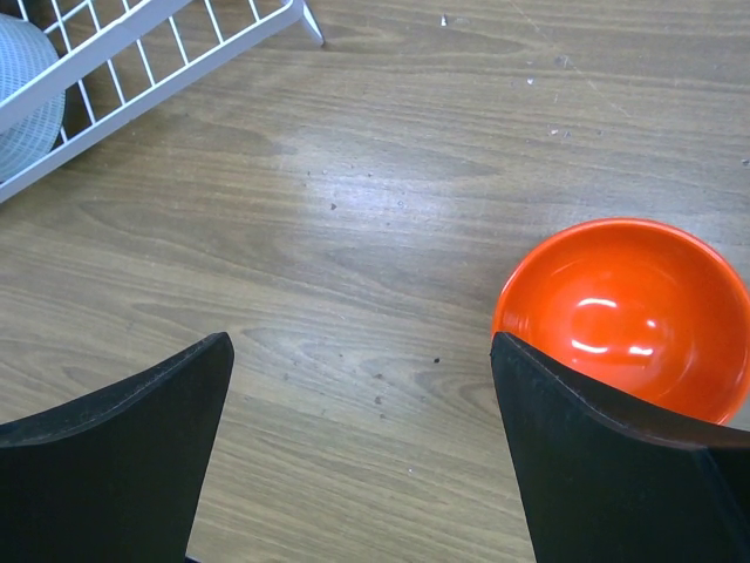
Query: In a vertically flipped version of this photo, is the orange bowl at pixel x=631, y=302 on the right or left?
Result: right
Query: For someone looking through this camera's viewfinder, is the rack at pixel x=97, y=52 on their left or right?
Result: left
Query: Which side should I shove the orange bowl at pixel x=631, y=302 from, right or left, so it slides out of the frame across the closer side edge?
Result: left
